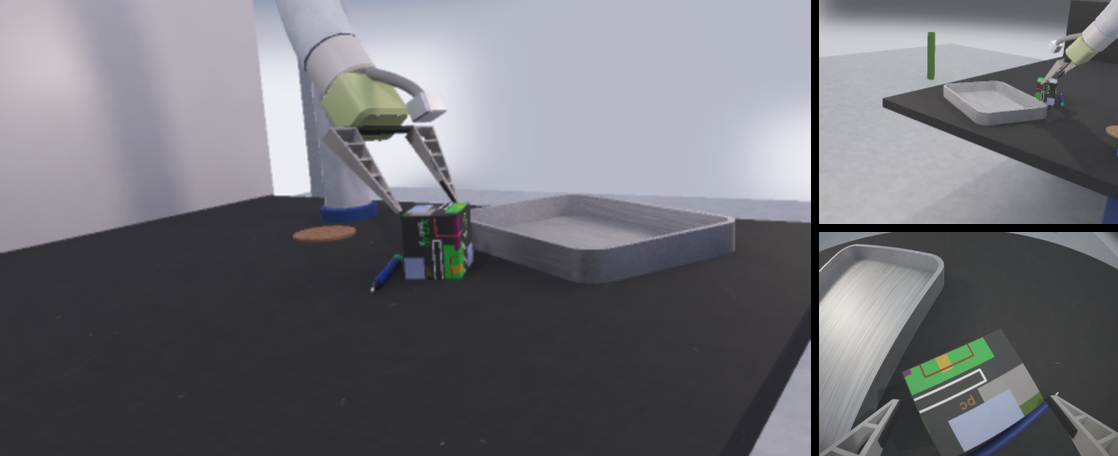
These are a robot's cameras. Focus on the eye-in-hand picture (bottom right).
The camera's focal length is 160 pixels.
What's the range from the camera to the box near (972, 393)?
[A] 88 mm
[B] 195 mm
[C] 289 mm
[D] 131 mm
A
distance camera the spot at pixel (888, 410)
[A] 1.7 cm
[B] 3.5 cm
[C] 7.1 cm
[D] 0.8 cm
C
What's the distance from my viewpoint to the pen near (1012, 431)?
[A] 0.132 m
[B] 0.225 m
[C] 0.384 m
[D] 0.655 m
A
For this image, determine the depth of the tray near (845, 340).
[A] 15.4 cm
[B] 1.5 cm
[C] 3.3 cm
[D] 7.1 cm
A
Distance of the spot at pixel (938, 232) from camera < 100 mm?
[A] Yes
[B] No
B
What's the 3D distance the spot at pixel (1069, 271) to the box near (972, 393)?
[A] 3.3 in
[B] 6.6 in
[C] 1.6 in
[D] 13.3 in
D
